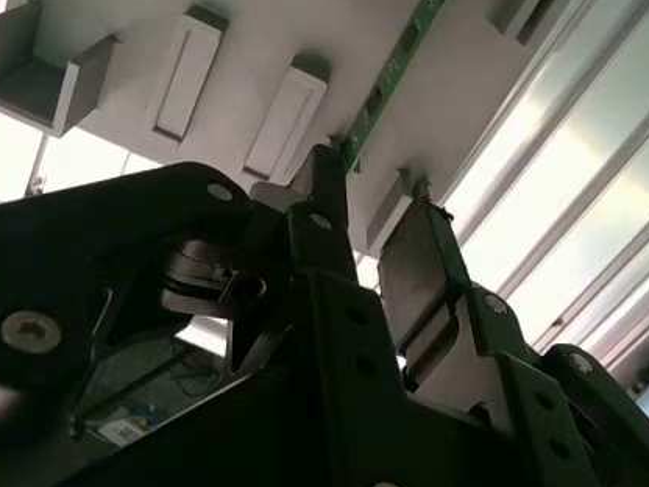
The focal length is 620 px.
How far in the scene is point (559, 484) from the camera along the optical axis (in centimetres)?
7.9

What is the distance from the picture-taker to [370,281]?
0.331 meters

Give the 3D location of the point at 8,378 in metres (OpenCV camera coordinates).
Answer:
(-0.033, 0.014, 0.065)

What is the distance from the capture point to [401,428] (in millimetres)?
77

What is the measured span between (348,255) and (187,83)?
0.572ft

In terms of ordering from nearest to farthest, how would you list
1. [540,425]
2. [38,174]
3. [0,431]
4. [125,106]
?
[0,431]
[540,425]
[125,106]
[38,174]

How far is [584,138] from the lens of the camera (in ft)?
0.922

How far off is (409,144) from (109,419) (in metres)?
1.529

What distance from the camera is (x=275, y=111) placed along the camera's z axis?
0.266 metres

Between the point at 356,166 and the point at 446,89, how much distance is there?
2.05 inches

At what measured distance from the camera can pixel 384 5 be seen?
0.248 meters

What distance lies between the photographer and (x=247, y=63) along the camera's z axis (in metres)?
0.263

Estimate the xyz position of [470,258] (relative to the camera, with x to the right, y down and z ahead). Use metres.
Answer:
(0.075, 0.008, 0.320)

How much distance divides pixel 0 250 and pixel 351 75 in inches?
8.11

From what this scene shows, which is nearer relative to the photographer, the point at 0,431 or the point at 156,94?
the point at 0,431

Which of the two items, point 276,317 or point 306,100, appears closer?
point 276,317

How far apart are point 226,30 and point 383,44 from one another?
0.213 feet

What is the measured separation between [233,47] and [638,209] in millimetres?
207

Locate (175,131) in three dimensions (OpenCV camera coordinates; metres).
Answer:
(-0.066, -0.049, 0.274)

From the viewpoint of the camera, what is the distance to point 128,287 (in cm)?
9.7

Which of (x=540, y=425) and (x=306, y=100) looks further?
(x=306, y=100)

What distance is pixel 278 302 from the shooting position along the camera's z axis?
0.112 metres

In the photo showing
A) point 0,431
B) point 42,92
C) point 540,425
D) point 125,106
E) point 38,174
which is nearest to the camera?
point 0,431
